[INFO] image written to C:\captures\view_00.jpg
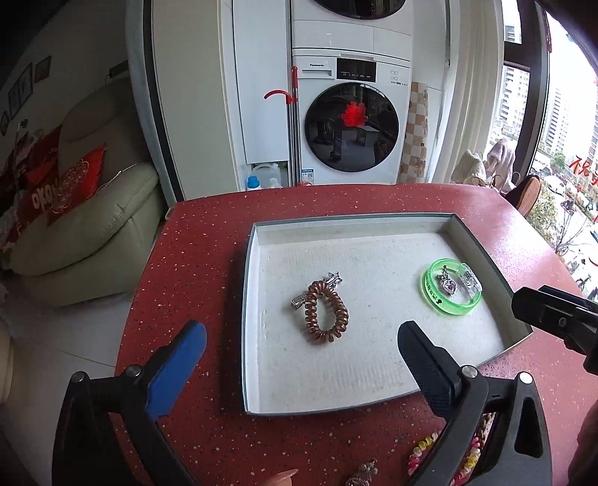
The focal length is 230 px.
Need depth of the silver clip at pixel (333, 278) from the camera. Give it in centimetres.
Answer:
24.3 centimeters
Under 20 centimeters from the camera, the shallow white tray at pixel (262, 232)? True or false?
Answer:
False
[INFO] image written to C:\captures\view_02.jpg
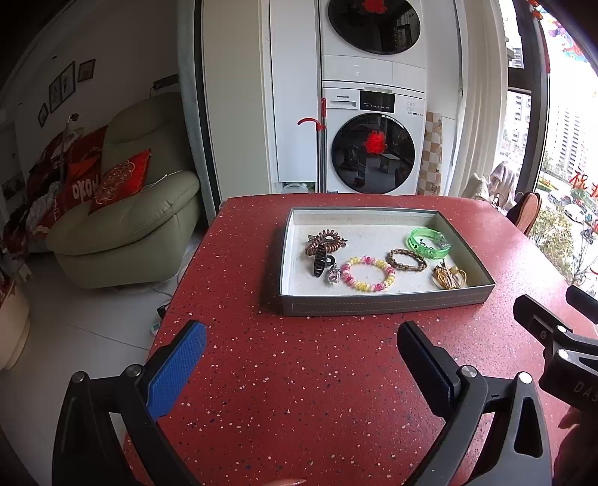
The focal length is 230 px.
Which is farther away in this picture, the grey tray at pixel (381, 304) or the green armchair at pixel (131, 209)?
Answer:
The green armchair
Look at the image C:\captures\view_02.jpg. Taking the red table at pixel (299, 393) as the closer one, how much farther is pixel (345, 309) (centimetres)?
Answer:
6.1 centimeters
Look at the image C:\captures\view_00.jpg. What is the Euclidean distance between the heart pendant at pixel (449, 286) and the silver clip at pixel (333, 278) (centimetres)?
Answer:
13.9 centimeters
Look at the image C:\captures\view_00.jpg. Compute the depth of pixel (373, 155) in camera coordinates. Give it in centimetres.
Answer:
113.0 centimeters
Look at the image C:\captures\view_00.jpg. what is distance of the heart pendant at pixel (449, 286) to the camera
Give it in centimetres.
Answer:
22.8 centimeters
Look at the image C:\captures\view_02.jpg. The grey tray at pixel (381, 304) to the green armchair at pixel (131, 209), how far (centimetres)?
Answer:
96.6 centimeters
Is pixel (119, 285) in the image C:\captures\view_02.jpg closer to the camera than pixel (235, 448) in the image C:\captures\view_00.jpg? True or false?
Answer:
False
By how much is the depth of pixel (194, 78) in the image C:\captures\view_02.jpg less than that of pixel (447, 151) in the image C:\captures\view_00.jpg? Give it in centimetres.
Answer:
26.9 centimeters
